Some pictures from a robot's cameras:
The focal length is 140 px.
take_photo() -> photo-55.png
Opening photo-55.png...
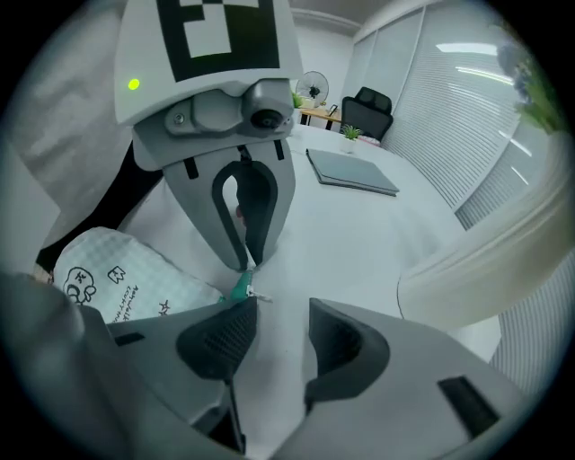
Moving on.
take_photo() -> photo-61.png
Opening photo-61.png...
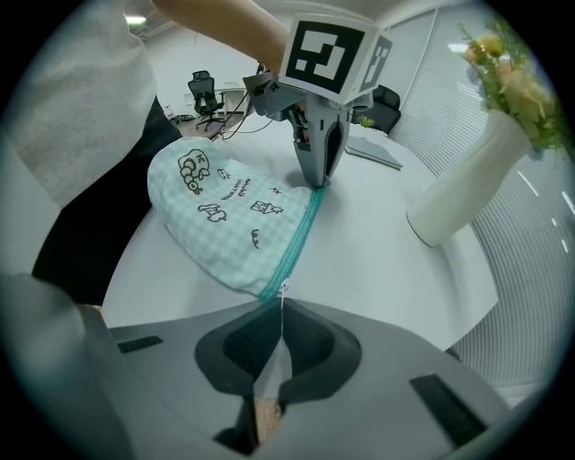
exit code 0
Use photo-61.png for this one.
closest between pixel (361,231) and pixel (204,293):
Pixel (204,293).
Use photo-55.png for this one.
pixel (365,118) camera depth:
885 millimeters.
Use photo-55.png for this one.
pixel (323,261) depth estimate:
151 millimeters.
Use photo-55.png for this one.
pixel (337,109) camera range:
1163 millimeters.
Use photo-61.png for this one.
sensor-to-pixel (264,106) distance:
123 millimeters.
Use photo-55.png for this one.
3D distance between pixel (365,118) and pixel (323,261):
1434 millimeters.
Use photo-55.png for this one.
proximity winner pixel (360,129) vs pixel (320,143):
Pixel (320,143).
